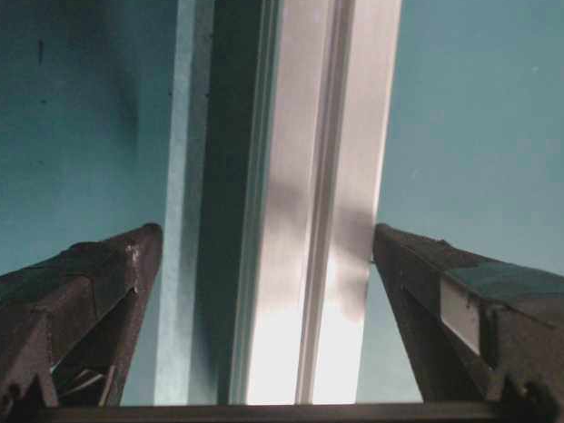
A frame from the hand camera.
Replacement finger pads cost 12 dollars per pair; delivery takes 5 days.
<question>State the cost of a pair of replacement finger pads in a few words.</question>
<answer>12 dollars per pair</answer>
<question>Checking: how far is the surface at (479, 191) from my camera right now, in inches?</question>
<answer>7.8</answer>
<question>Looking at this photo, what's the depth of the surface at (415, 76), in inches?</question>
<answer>7.5</answer>
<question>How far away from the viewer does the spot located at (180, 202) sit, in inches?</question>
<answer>7.6</answer>
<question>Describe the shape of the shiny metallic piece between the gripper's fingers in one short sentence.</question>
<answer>It is a long, straight bar with a groove running along its length.</answer>
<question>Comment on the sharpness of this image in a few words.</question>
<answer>Somewhat soft and slightly blurry.</answer>
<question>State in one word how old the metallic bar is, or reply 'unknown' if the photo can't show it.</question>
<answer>Unknown</answer>
